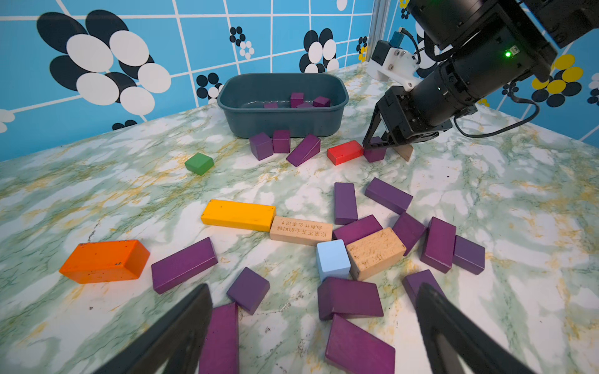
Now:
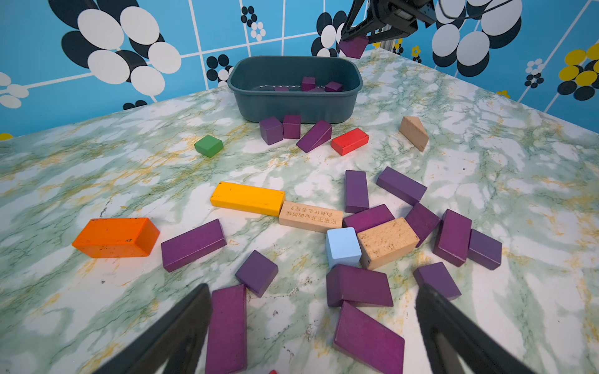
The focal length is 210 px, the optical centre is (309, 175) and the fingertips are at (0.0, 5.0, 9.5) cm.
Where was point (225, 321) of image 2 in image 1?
[217, 341]
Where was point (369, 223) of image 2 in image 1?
[358, 234]
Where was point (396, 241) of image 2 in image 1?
[384, 251]
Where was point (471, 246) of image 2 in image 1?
[456, 252]
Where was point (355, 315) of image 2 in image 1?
[346, 327]
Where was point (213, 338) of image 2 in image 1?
[206, 359]
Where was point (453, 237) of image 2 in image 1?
[439, 244]
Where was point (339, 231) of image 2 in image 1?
[329, 243]
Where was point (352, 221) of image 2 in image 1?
[342, 233]
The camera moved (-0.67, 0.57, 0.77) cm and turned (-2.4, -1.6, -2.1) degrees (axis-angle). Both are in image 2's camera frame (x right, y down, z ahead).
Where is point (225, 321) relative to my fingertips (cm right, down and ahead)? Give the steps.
In image 1: (217, 341)
Lens distortion: small
With the camera's turn undone = (217, 341) rotated by (2.4, 1.6, 2.1) degrees = (221, 322)
Shift in x = 221 − 225 = -4 px, too small to triangulate
Depth by eye ≈ 17.9 cm
Right of the camera ≈ -7.2 cm
Down from the camera ≈ 11.7 cm
From the fingertips = (right, down, depth) − fingertips = (-7.2, 11.7, 17.9) − (0.0, 5.0, 9.5) = (-7.2, 6.7, 8.4) cm
Is that point where the fingertips would close? no
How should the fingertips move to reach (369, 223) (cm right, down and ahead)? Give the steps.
In image 1: (358, 234)
Lens distortion: small
With the camera's turn undone = (358, 234) rotated by (2.4, 1.6, 2.1) degrees = (362, 227)
Shift in x = 362 − 369 = -7 px, too small to triangulate
Depth by eye ≈ 24.8 cm
Right of the camera ≈ 7.1 cm
Down from the camera ≈ 5.3 cm
From the fingertips = (right, down, depth) − fingertips = (7.1, 5.3, 24.8) − (0.0, 5.0, 9.5) = (7.1, 0.3, 15.3) cm
Is that point where the fingertips would close? no
